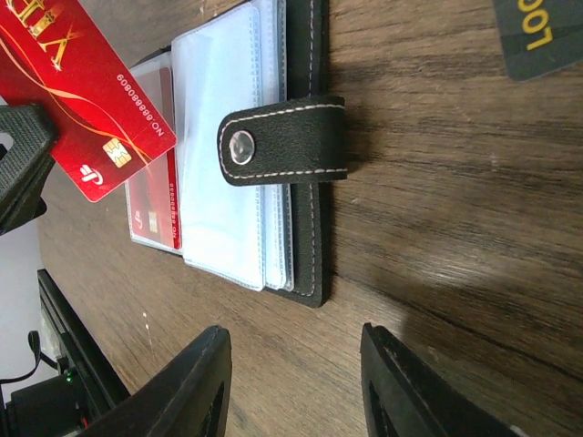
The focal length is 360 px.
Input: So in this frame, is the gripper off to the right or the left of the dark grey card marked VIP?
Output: Left.
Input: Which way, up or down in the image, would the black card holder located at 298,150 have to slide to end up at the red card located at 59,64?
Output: Up.
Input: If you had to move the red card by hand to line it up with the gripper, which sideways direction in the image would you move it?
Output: Right.
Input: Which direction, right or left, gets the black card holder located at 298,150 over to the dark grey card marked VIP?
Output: Right.
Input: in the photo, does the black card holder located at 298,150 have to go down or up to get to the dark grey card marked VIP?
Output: Up.
